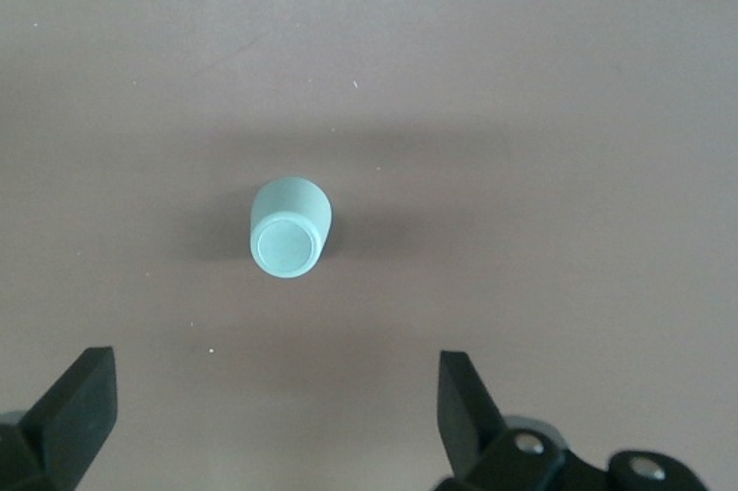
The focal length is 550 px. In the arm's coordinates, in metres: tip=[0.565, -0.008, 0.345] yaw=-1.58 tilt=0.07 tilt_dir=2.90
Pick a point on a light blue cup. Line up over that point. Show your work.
Light blue cup: pixel (292, 211)
Spot straight below the gripper: (309, 162)
Offset right in the picture: about -0.012 m
Offset up in the picture: about -0.024 m
Picture right, in the arm's axes = (cos(yaw), sin(yaw)) = (cos(-1.58), sin(-1.58)) = (-0.009, -1.000)
Picture up, in the arm's axes = (-sin(yaw), cos(yaw)) = (1.000, -0.009)
Move = offset right * picture right + offset up * picture up = -0.012 * (-0.009, -1.000) + (-0.024) * (1.000, -0.009) = (-0.024, 0.012) m
New position = tip + move = (0.565, -0.008) + (-0.024, 0.012) = (0.541, 0.004) m
Length of the move = sqrt((-0.024)^2 + 0.012^2) = 0.027 m
Lined up before the move (within 0.02 m)? 0.027 >= 0.02, so no
